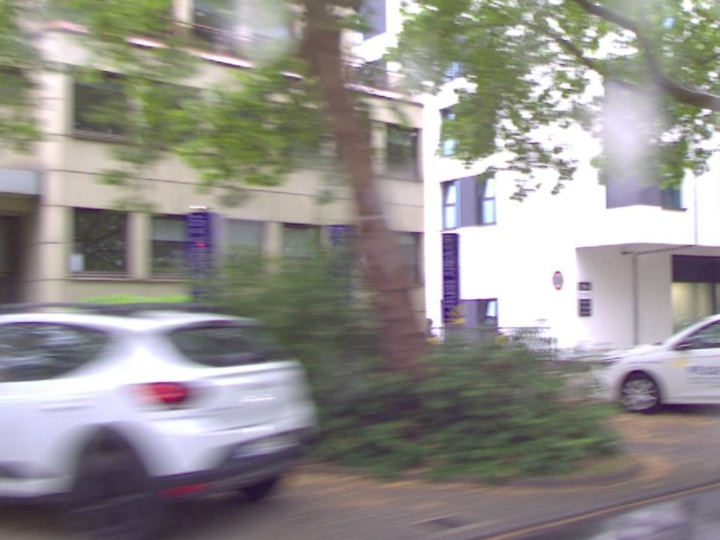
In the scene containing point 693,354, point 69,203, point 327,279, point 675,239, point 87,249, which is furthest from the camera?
point 675,239

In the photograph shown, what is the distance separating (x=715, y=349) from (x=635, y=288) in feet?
68.0

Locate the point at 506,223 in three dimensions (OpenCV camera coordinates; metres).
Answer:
(5.76, -1.77, 32.93)

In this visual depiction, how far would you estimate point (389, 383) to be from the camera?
26.2ft

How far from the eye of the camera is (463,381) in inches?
301

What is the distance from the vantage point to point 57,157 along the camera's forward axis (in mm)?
18278

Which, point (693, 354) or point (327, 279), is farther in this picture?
point (693, 354)

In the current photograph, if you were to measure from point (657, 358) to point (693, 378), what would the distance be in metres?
0.57

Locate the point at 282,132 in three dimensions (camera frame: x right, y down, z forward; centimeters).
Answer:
(-116, -204, 1351)

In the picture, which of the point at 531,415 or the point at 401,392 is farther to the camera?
the point at 401,392

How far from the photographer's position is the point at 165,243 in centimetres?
2183

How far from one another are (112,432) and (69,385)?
1.84 ft

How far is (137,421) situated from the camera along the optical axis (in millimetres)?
5735

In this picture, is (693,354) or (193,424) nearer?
(193,424)

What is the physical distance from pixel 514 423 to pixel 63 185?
1345 cm

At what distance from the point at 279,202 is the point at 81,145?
4674mm

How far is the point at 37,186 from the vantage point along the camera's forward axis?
1817cm

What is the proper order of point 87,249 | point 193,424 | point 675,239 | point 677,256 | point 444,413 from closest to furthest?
point 193,424, point 444,413, point 87,249, point 675,239, point 677,256

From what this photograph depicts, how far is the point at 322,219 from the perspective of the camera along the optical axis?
8.66 m

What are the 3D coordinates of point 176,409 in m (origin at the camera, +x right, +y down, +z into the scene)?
(-1.16, 0.87, 5.68)

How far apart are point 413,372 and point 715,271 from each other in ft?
94.6

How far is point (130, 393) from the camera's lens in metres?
5.79

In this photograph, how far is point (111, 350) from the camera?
6008 mm
